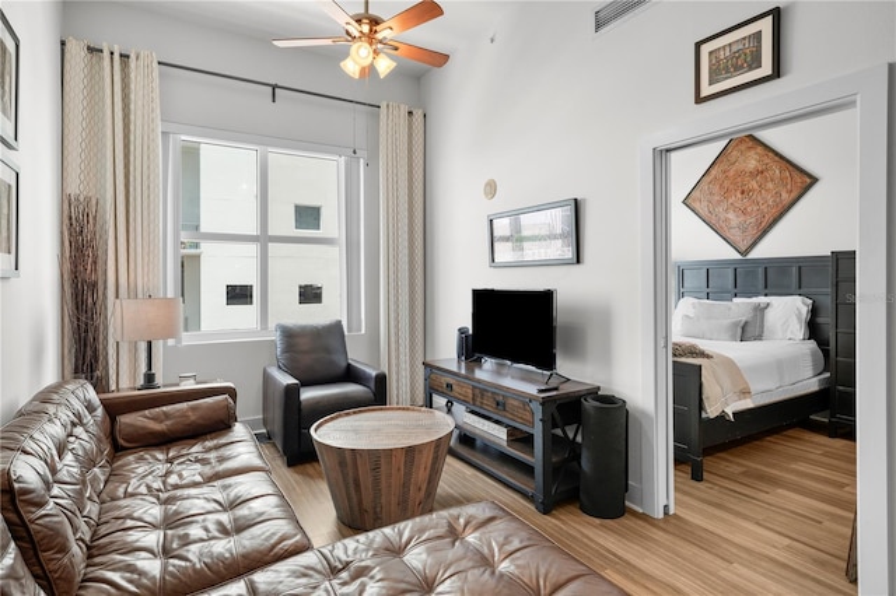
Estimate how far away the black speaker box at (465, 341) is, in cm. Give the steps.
Opposite edges: (464, 326), (464, 360)
Physical size ≈ 26.1 cm
Size in the image = 360 − 326 = 34 px
Focal length ≈ 480 px
Distance from the camera = focal length × physical size / size in the image = 480 × 26.1 / 34 = 368.5 cm
